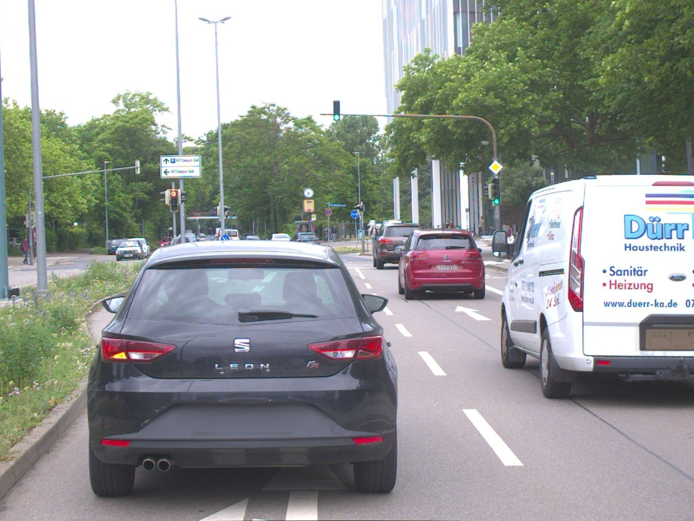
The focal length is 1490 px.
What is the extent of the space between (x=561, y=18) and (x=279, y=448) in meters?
60.0

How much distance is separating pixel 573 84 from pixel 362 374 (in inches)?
2226

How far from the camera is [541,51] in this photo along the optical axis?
63515 millimetres

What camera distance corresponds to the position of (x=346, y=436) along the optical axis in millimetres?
7312

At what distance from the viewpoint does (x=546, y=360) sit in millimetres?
14332

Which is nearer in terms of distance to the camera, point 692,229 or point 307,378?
point 307,378

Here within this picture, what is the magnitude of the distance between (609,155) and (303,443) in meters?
59.5

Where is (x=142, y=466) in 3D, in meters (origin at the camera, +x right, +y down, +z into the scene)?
(-1.03, 1.02, 7.44)

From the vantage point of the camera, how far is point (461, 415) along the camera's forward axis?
1249 cm

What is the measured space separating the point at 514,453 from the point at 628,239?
2.54 meters

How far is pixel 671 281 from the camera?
12.0 meters

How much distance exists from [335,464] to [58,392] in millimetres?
5436

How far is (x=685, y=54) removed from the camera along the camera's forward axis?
40.4 meters

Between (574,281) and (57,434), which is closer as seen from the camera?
(57,434)

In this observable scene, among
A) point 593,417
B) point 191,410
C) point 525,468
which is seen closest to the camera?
point 191,410

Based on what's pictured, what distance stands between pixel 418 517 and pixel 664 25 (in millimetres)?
34872

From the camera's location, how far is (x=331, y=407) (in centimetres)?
749

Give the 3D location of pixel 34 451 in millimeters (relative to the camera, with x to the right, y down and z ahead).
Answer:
(-2043, 1238, 9702)

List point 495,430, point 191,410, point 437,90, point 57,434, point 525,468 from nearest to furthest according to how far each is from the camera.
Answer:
point 191,410, point 525,468, point 57,434, point 495,430, point 437,90

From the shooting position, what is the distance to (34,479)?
918 centimetres

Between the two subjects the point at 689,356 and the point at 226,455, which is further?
the point at 689,356

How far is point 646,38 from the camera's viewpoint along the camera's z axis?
37.1 m

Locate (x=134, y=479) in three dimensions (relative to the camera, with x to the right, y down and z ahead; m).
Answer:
(-1.05, 1.07, 7.34)
